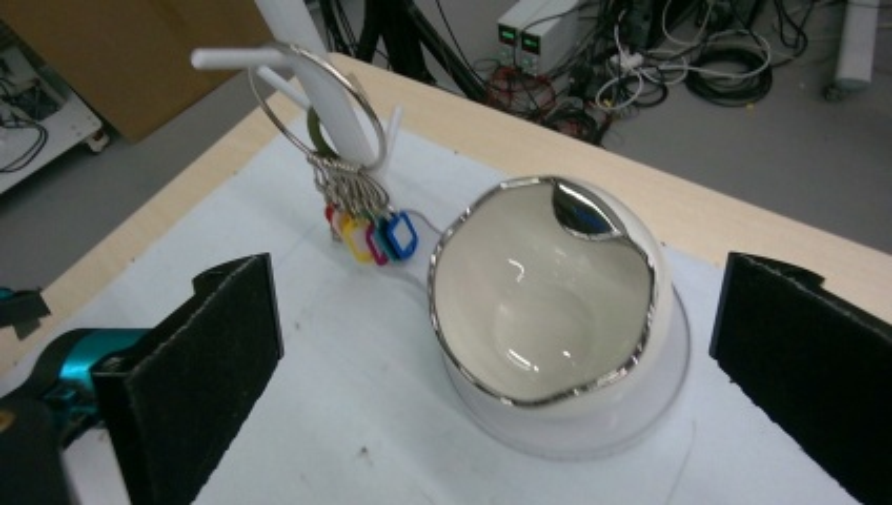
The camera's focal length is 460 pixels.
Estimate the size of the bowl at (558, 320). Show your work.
True span ~ 16.8 cm
Edge pixels: (510, 182), (605, 452)
Span in pixels = sqrt((605 - 510)**2 + (452 - 182)**2) = 286 px
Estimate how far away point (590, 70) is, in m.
1.35
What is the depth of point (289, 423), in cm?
32.2
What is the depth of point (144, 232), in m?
0.48
